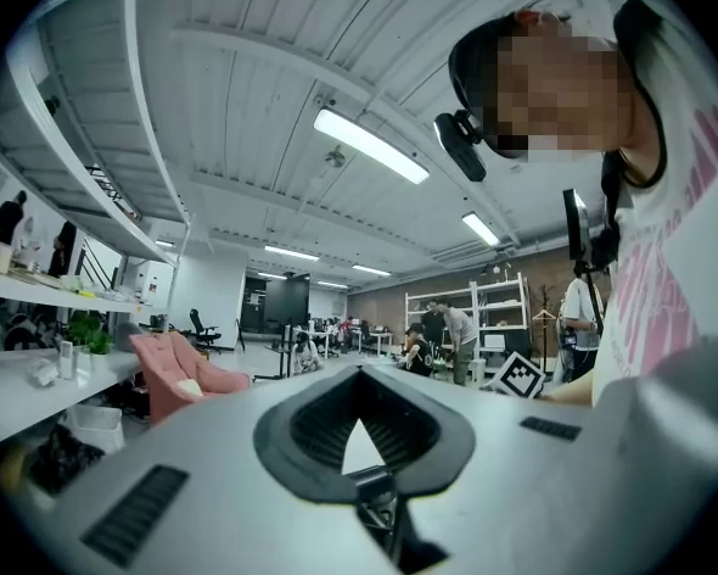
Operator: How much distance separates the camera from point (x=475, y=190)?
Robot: I'd say 6.1 feet.
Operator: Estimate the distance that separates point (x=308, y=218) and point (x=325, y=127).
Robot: About 6.8 feet.
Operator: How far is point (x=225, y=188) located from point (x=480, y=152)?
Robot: Just about 10.6 feet.
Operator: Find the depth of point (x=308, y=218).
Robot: 10.1 feet from the camera.
